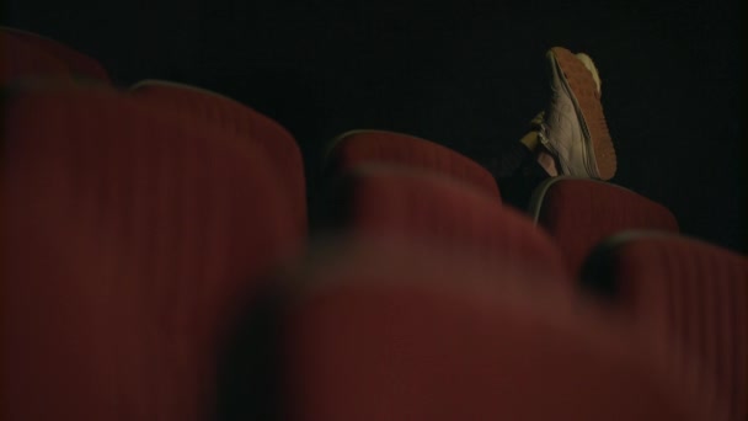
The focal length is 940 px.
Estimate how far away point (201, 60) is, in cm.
206.6
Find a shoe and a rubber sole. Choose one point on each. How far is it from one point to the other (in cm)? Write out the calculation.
Shoe: pixel (577, 118), depth: about 191.1 cm
Rubber sole: pixel (588, 111), depth: about 192.2 cm
Gap across the image: about 3.0 cm
Depth gap = 192.2 - 191.1 = 1.1 cm
Distance = sqrt(gap across the image^2 + depth gap^2) = sqrt(3.0^2 + 1.1^2) = 3.2 cm
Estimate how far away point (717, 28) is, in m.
2.149
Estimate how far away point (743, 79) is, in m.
2.135
